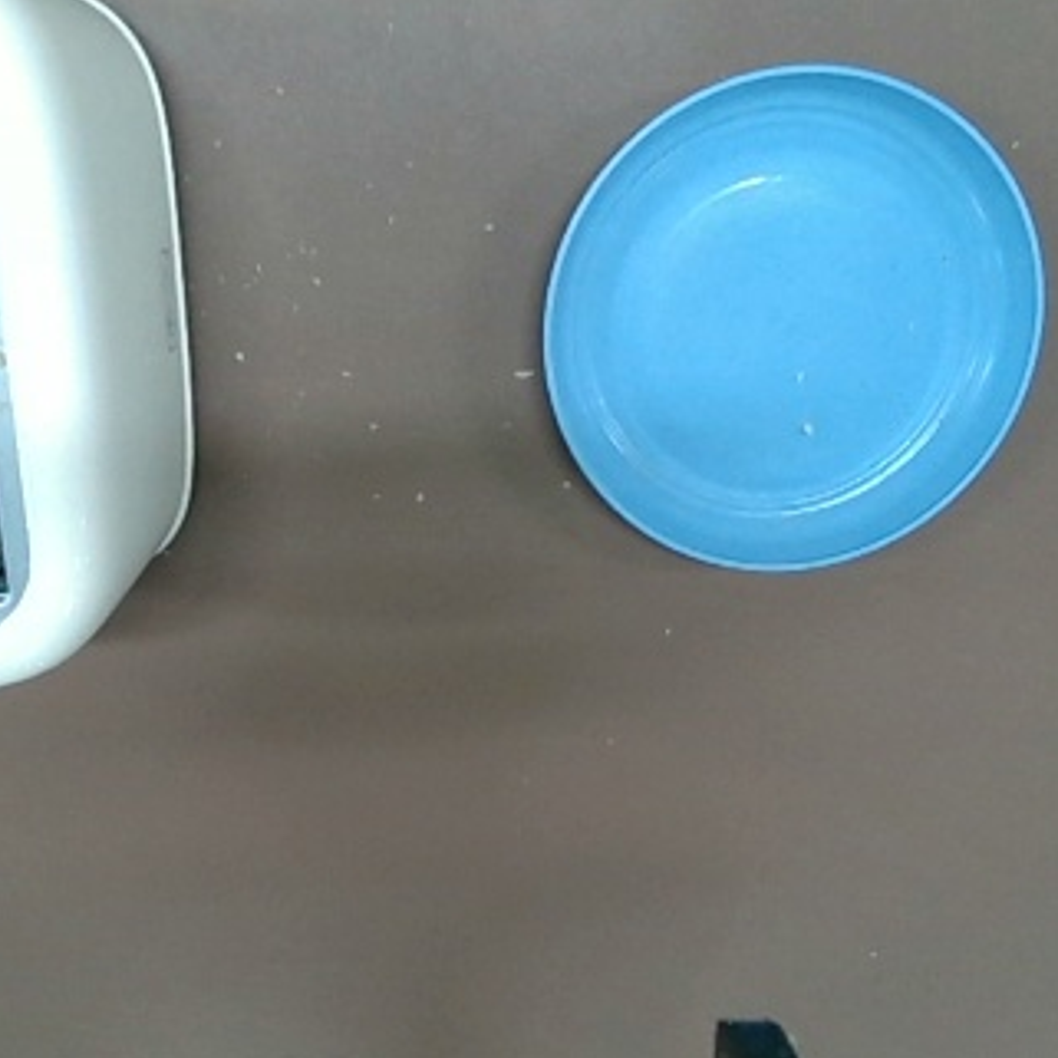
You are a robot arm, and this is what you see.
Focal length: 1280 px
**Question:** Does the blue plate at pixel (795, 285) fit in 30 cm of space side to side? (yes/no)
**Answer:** yes

